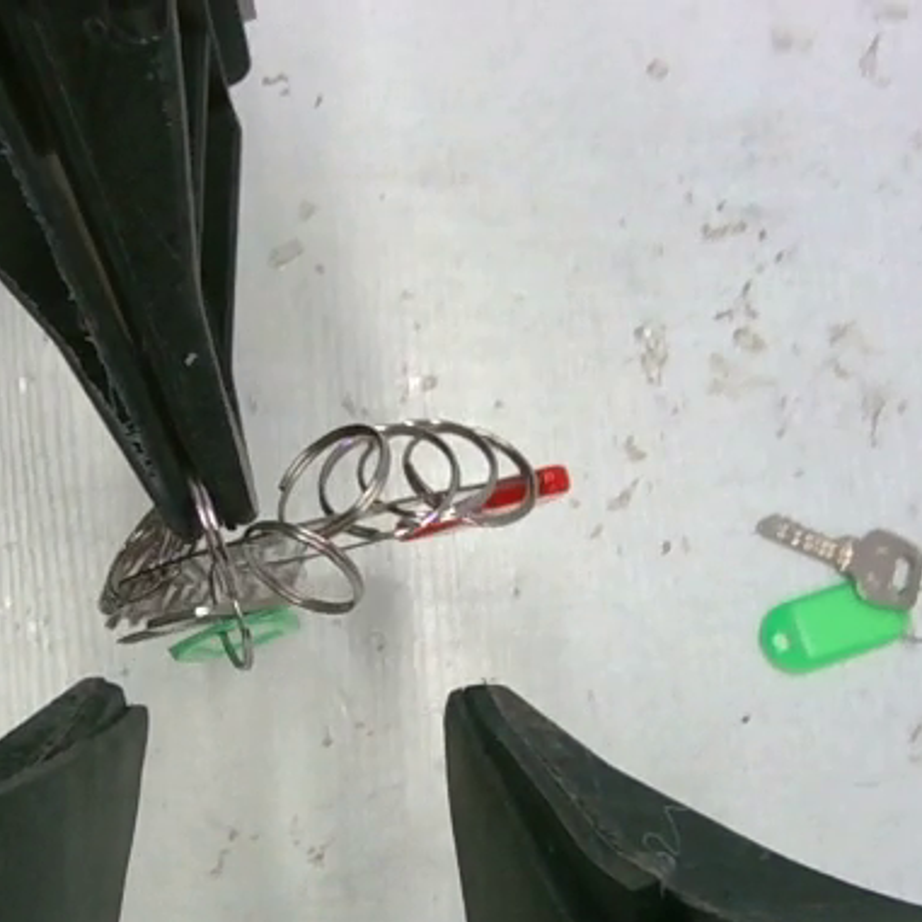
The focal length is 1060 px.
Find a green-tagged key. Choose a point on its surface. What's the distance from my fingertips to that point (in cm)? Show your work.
Where the fingertips would meet: pixel (288, 708), depth ≈ 14.9 cm
Green-tagged key: pixel (826, 627), depth ≈ 32.7 cm
Forward = object depth − fingertip depth = 32.7 − 14.9 = 17.8 cm
Right of the fingertips ≈ 16.5 cm
Down from the fingertips ≈ -0.3 cm
Straight-line distance = √(forward² + right² + down²) = √(17.8² + 16.5² + (-0.3)²) = 24.3 cm
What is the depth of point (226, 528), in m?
0.18
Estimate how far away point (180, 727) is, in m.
0.32
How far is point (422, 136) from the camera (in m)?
0.35
